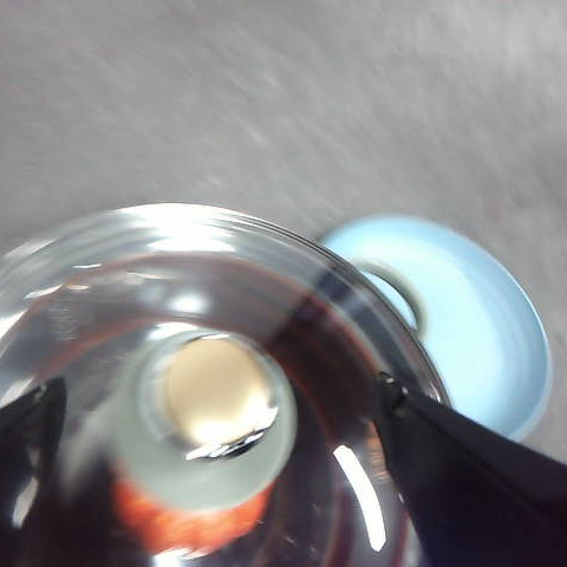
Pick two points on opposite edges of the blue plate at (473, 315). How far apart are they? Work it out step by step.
Real size ≈ 19.5 cm
Edge pixels: (382, 216), (541, 413)
Size in pixels = √((541 - 382)² + (413 - 216)²) = 253 px
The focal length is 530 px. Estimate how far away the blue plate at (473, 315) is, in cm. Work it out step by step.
Distance = focal length × real size / size in pixels = 530 × 19.5 / 253 = 40.8 cm
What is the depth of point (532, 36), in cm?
67.9
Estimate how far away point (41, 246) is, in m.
0.261
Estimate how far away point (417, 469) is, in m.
0.109
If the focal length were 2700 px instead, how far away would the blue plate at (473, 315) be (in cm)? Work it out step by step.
Distance = focal length × real size / size in pixels = 2700 × 19.5 / 253 = 208.1 cm
